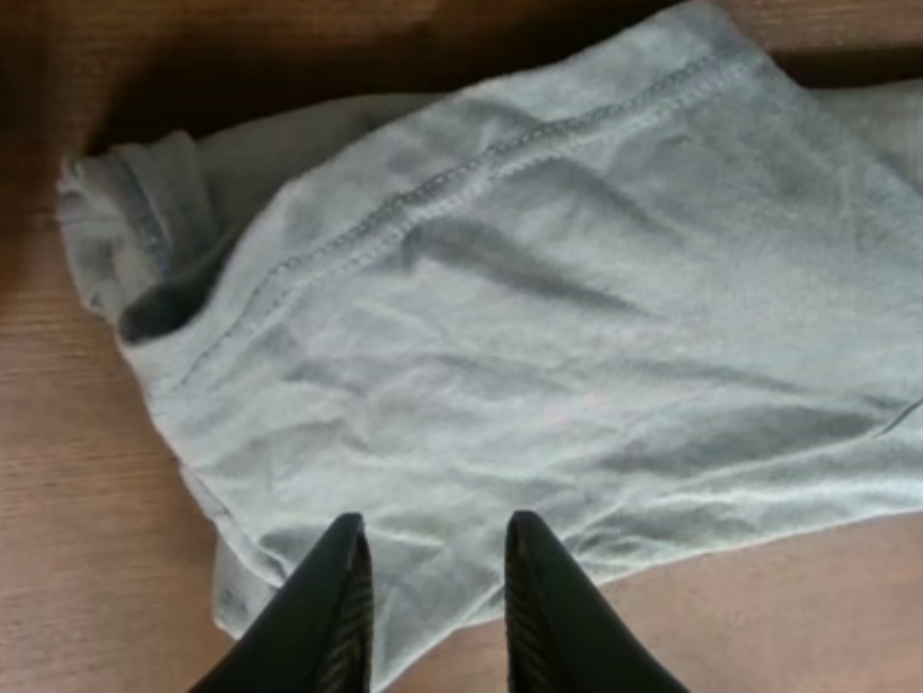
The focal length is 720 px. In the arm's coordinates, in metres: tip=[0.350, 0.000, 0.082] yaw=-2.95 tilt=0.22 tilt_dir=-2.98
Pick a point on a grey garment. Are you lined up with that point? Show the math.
Grey garment: at (607, 308)
Spot straight below the gripper: (363, 281)
Gap right in the picture ≈ 0.066 m
Gap up in the picture ≈ -0.017 m
Picture right, in the arm's axes = (cos(yaw), sin(yaw)) = (cos(-2.95), sin(-2.95)) = (-0.982, -0.190)
Picture up, in the arm's axes = (-sin(yaw), cos(yaw)) = (0.190, -0.982)
Move = gap right * picture right + gap up * picture up = 0.066 * (-0.982, -0.190) + (-0.017) * (0.190, -0.982) = (-0.068, 0.004) m
Goal = tip + move = (0.350, 0.000) + (-0.068, 0.004) = (0.282, 0.004) m
Distance to move = sqrt((-0.068)^2 + 0.004^2) = 0.068 m
Lined up (within 0.02 m)? 0.068 >= 0.02, so no
